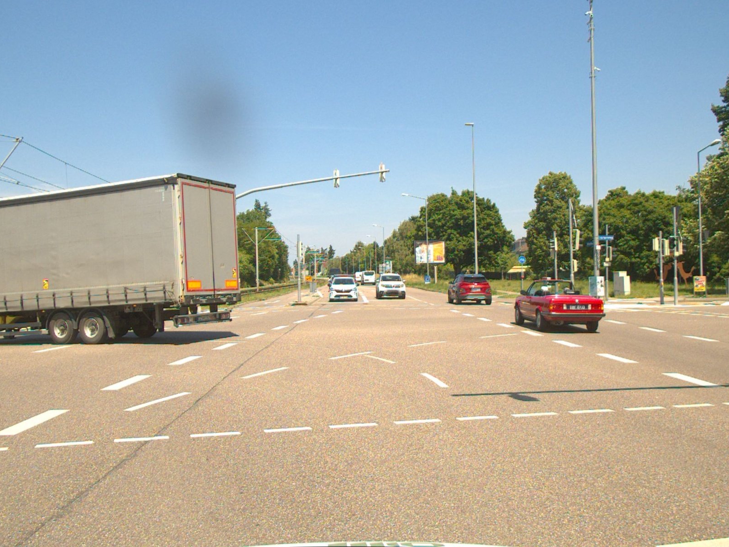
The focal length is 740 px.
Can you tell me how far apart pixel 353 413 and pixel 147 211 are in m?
10.8

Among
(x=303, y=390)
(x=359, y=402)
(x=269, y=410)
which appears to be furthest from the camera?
(x=303, y=390)

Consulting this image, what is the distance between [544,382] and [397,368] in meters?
2.53

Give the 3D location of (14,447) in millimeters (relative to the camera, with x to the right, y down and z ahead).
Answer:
(-3223, 1530, 6704)

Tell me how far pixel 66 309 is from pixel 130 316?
1.76 m

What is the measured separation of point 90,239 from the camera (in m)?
18.1

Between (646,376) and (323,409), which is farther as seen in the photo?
(646,376)

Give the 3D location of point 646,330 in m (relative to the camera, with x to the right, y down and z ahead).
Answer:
(7.55, 1.45, 19.91)

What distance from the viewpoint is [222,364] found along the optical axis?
13.0 meters

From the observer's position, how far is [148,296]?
57.2 ft

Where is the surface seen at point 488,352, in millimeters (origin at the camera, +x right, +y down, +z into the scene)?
(2463, 1491, 14657)

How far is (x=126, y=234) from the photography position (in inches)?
692

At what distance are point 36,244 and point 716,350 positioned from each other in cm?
1622

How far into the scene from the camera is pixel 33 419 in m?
8.09

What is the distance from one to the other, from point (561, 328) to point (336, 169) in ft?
60.7

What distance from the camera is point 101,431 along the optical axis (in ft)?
23.8

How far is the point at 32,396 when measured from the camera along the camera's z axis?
9.81 meters

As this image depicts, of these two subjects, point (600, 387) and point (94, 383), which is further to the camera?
point (94, 383)

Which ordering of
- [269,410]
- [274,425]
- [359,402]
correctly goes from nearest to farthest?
[274,425] → [269,410] → [359,402]

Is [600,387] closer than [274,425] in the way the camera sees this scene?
No

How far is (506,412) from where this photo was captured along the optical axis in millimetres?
8177

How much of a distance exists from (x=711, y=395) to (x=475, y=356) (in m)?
5.06

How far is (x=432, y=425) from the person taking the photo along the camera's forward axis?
7521 mm
